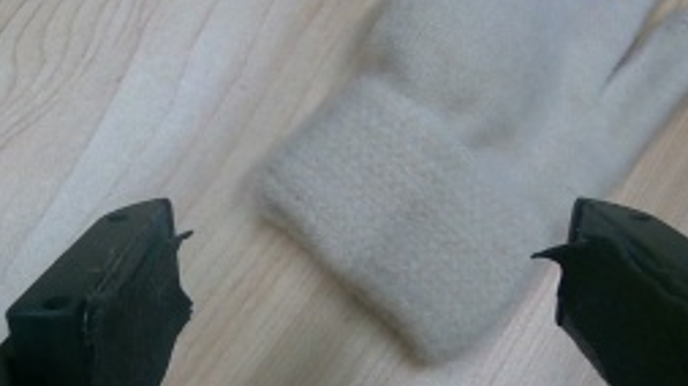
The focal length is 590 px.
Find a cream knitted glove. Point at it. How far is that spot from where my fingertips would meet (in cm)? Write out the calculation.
Where the fingertips would meet: pixel (358, 224), depth ≈ 10.8 cm
Cream knitted glove: pixel (493, 120), depth ≈ 18.8 cm
Ahead = object depth - fingertip depth = 18.8 - 10.8 = 8.0 cm
Right of the fingertips ≈ 4.7 cm
Down from the fingertips ≈ -3.7 cm
Straight-line distance = √(ahead² + right² + down²) = √(8.0² + 4.7² + (-3.7)²) = 10.0 cm
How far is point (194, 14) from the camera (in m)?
0.186
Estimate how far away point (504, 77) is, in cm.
19.3
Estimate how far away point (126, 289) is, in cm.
8.1
